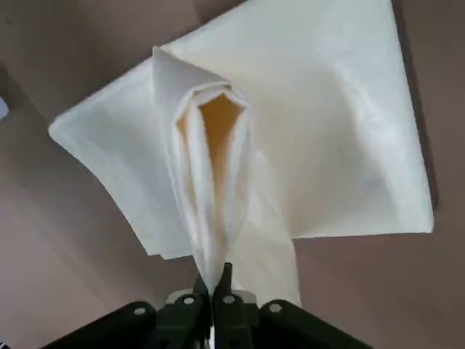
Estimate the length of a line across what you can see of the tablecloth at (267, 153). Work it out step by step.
Physical size: about 24.7 cm
Opposite edges: (198, 29), (315, 237)
Size in pixels = sqrt((315 - 198)^2 + (237 - 29)^2) = 239 px
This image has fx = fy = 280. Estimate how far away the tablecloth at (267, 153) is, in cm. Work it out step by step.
Distance = focal length * physical size / size in pixels = 280 * 24.7 / 239 = 28.9 cm
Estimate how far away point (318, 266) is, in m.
0.355
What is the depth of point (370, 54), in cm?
21.8
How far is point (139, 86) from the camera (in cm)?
29.2
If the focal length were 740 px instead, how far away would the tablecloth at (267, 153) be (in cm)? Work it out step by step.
Distance = focal length * physical size / size in pixels = 740 * 24.7 / 239 = 76.5 cm
